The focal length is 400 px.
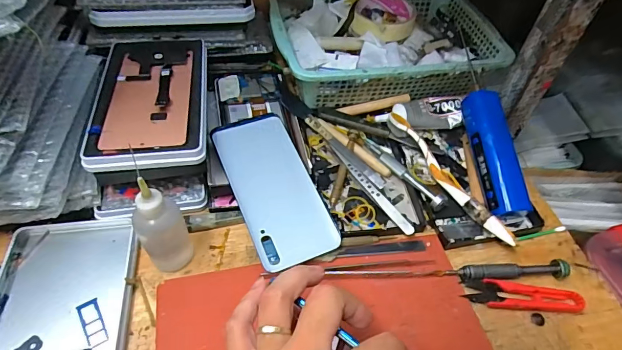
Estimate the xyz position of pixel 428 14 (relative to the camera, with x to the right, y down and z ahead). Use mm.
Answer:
(167, -229, 575)

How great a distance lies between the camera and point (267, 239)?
0.350 m

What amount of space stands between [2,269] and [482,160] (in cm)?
43.5

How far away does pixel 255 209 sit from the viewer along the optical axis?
0.364 meters

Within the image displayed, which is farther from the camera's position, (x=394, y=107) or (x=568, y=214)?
(x=568, y=214)

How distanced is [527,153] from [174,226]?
1.630 ft

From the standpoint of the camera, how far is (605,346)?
1.066 feet

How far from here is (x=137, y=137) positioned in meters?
0.343

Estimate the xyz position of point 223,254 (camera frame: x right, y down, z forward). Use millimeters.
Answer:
(-78, 71, 361)

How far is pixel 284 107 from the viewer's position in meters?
0.444

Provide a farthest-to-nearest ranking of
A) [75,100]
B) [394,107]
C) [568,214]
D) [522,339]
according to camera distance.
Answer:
[568,214], [394,107], [75,100], [522,339]

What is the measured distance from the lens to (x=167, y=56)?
0.424 m

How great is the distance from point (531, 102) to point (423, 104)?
107 mm

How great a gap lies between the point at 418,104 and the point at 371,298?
227 mm

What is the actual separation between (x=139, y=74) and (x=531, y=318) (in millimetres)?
425

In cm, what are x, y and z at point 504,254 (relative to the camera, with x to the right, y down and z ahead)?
(18.2, 7.4, 37.9)

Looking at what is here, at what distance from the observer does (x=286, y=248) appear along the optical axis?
34.8 cm

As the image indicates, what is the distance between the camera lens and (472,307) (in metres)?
0.341

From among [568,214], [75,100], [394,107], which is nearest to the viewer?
[75,100]

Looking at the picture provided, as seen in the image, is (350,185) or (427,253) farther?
(350,185)

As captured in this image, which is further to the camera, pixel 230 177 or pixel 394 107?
pixel 394 107

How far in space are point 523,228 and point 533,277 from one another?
51 mm

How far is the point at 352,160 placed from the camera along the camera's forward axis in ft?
1.365
